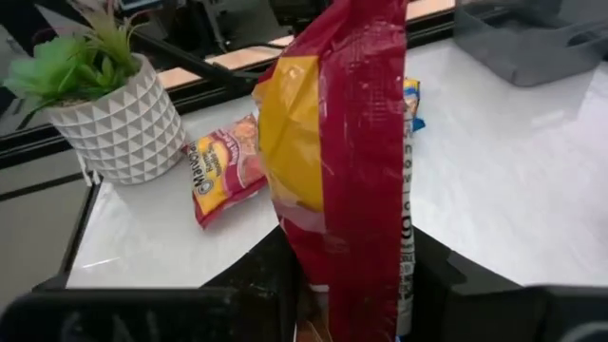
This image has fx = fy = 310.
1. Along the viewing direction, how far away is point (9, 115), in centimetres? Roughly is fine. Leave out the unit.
244
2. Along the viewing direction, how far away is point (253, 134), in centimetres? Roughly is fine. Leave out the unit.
38
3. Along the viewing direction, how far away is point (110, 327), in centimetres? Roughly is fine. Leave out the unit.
4
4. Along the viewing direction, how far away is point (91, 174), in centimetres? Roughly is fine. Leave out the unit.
44
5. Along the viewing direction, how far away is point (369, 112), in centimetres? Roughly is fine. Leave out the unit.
6
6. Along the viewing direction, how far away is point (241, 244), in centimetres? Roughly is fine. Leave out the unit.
32
